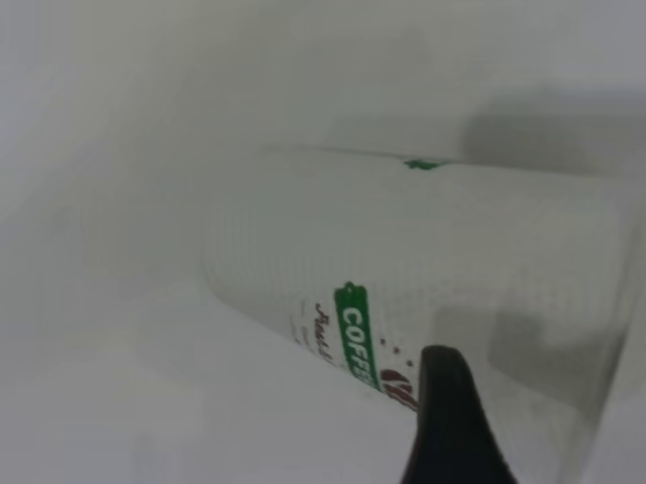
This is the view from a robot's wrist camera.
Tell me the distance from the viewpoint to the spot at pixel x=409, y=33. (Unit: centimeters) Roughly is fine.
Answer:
It's roughly 24 cm from the lens.
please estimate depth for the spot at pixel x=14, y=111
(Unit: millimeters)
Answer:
I'd estimate 316 mm.
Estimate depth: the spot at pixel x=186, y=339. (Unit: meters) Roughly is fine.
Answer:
Depth: 0.30 m.
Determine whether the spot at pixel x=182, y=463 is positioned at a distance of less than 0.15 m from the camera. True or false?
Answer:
False
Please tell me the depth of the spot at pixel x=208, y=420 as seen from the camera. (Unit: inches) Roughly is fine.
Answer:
The camera is 12 in from the spot at pixel x=208, y=420.
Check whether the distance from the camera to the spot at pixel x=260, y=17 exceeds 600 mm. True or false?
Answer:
False
